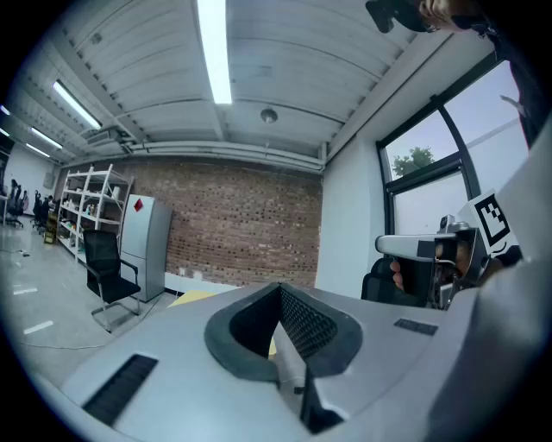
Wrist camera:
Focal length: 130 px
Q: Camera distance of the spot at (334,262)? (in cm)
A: Around 173.9 cm.
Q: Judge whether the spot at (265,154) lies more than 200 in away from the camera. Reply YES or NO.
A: NO
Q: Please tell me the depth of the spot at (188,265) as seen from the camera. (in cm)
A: Approximately 183.0 cm.
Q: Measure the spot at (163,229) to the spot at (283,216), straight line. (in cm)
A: 196.1 cm
